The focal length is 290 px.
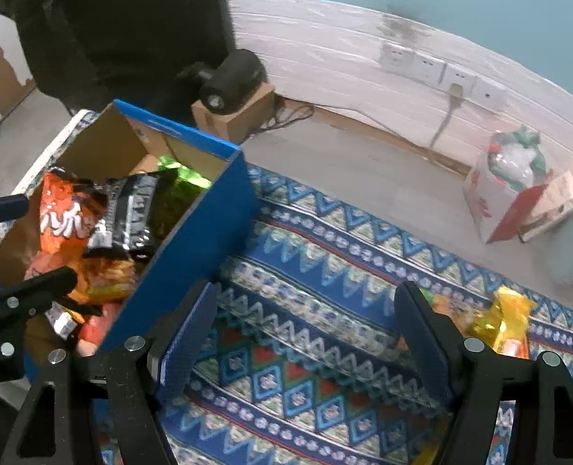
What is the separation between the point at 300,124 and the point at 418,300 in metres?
0.92

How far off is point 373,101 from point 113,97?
2.412ft

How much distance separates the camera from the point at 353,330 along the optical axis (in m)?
0.28

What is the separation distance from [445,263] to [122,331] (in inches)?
12.54

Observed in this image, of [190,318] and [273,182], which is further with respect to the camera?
[273,182]

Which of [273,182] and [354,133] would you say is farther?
[354,133]

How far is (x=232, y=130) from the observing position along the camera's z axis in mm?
844

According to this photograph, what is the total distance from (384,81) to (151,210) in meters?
0.72

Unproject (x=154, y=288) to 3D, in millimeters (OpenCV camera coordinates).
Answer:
(-108, 47, 219)

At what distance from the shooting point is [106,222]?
23.1cm

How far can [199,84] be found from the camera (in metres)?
0.79

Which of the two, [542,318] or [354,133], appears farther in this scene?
[354,133]

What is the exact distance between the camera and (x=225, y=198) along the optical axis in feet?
0.86

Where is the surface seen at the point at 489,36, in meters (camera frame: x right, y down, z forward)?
(0.452, -0.434, 0.427)

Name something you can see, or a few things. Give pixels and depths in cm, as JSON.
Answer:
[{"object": "small carton", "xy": [249, 115], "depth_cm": 86.4}, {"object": "patterned cloth", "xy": [318, 245], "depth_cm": 31.3}, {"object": "long yellow packet", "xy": [507, 320], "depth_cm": 19.6}, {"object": "blue cardboard box", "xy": [194, 245], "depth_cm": 25.0}]

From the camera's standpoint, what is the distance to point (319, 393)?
0.26m

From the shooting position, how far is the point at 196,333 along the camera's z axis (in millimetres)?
95

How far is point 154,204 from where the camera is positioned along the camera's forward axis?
0.826 feet
